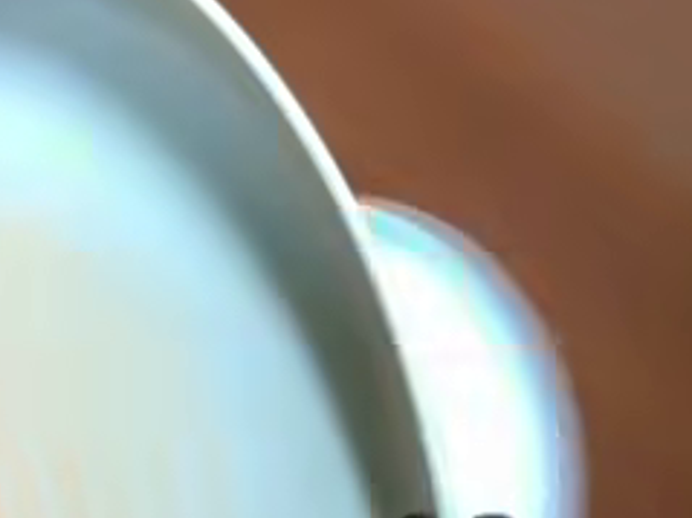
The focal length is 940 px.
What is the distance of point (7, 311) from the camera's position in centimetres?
13.5

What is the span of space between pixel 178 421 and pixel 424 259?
0.919 feet

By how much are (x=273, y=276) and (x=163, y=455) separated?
0.090 feet

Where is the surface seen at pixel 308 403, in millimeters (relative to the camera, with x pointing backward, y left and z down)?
(-118, 4, 18)

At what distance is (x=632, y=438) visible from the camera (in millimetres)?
473

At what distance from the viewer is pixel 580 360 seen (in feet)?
1.535

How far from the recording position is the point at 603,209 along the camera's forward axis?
524 millimetres

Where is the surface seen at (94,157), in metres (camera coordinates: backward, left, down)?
(-0.131, 0.033, -0.014)

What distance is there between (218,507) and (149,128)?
5.0 cm

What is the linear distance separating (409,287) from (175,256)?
10.48 inches

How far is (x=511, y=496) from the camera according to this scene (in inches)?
15.53

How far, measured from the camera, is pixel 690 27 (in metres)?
0.466

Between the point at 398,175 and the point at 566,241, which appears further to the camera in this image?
the point at 566,241

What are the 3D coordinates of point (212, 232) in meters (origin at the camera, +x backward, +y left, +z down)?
(-0.124, 0.017, -0.004)

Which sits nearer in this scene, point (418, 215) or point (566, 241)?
point (418, 215)

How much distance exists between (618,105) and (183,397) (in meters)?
0.447

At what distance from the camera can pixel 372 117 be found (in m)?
0.429

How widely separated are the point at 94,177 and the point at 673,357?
45.2cm

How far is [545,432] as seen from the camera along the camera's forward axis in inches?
16.68

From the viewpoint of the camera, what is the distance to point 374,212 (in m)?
0.410
